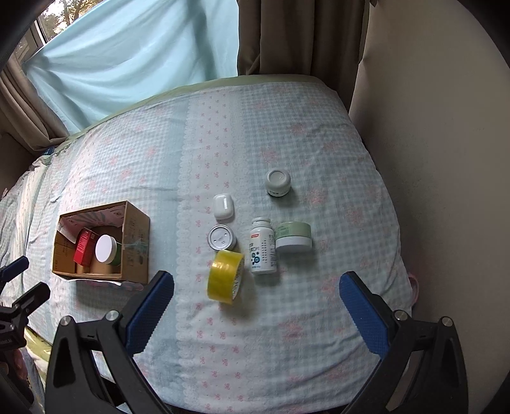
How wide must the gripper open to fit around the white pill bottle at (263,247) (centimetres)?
4.9 cm.
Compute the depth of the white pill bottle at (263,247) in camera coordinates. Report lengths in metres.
0.354 m.
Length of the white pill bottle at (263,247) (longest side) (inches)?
4.3 in.
